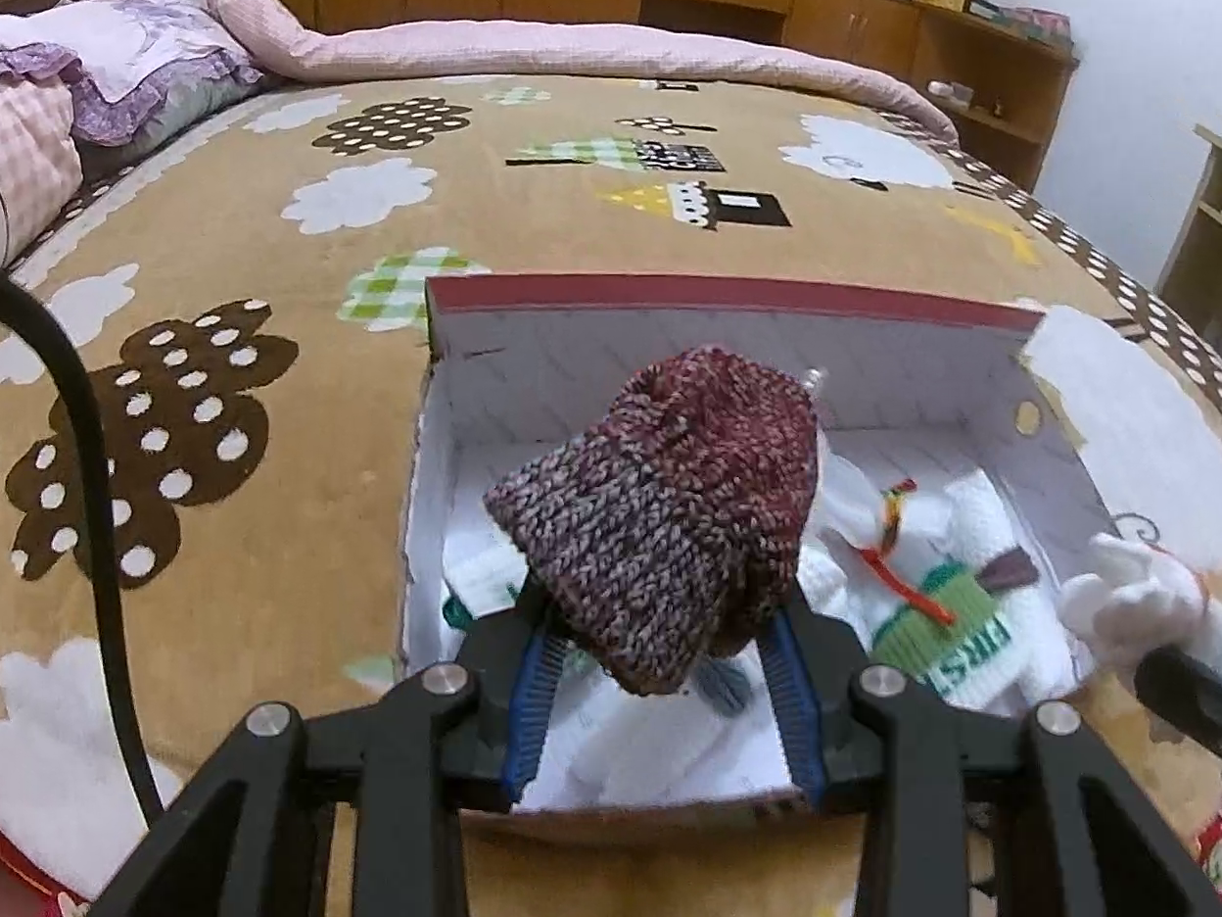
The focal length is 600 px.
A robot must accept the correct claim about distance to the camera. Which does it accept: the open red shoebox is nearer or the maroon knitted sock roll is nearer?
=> The maroon knitted sock roll is nearer
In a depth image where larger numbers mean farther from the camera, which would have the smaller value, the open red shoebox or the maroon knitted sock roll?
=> The maroon knitted sock roll
